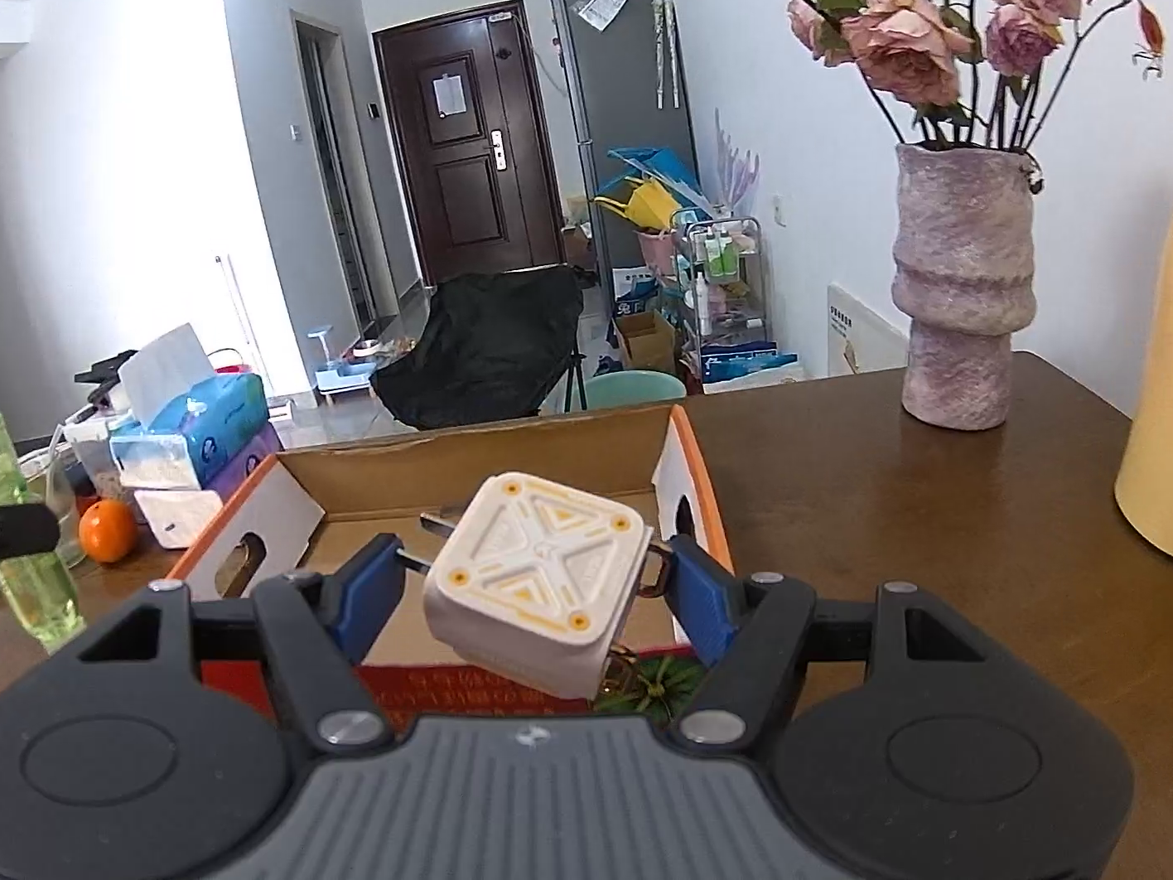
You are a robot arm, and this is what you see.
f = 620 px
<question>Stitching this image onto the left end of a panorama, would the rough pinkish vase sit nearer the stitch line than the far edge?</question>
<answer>Yes.</answer>
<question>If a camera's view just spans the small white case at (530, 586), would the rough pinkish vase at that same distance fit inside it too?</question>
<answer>No.</answer>
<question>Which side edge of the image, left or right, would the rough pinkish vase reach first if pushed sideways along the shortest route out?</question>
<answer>Right.</answer>
